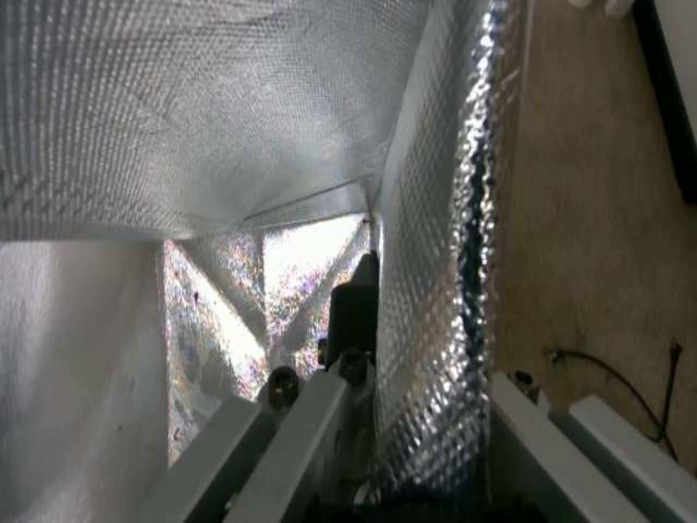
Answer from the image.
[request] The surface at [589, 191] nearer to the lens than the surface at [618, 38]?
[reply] Yes
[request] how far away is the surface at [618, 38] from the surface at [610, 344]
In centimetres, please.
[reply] 66.4 cm
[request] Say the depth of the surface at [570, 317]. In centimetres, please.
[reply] 70.1 cm
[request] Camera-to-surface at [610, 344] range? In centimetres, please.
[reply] 69.8 cm
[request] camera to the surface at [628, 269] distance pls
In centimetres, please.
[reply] 75.5 cm
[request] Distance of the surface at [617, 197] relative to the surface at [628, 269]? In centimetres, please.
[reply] 13.4 cm
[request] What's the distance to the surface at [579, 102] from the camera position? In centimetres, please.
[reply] 87.2 cm
